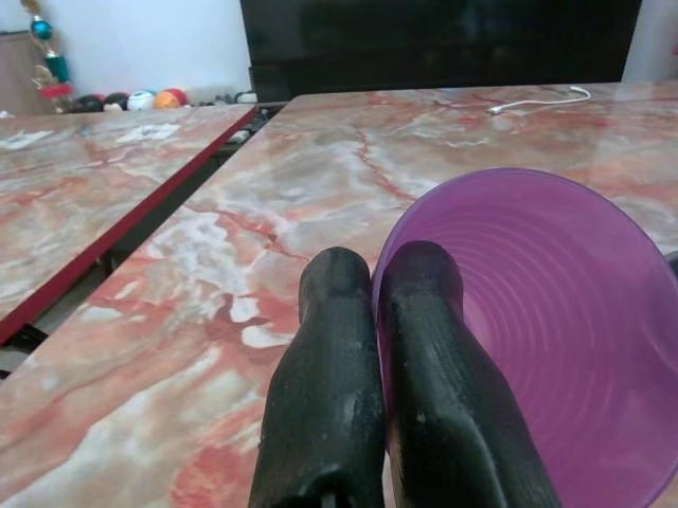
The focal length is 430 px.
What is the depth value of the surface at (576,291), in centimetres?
12.7 cm.
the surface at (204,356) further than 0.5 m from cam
No.
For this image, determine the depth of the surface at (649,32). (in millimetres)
1052 mm.
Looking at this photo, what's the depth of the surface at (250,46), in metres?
1.197 m.
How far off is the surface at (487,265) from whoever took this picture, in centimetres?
13.7 cm.
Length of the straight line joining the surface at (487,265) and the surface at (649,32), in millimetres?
1278 mm.
